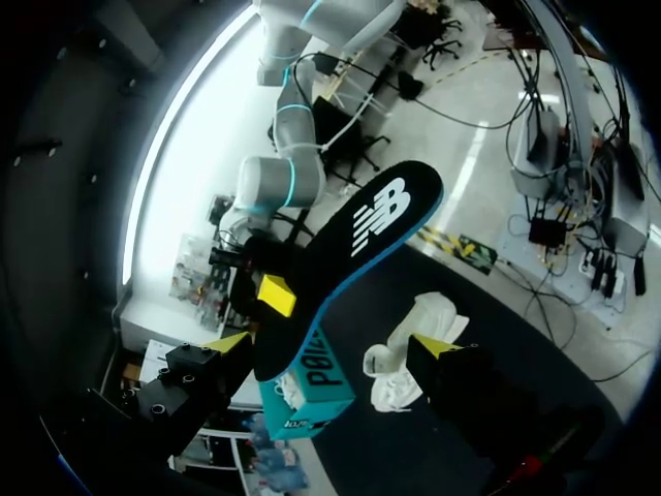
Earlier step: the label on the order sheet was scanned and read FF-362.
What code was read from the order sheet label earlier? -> The code read from the order sheet label was FF-362.
How far back from the spot at pixel [295, 92] is the spot at pixel [192, 302] along the optical axis? Answer in a sentence. -> The spot at pixel [192, 302] is farther by 8.7 feet.
Tell me the distance from the viewpoint to the teal shoebox at pixel [311, 388]. Answer in a sentence. -> Its depth is about 1.5 feet.
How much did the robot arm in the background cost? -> Can't tell from the photo.
Report the point-to-point distance between the spot at pixel [421, 148] and the teal shoebox at pixel [311, 388]. Answer in a sentence. -> It comes to 6.5 feet.
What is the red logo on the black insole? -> The logo is white, not red.
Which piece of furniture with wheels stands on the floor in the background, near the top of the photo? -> Chair
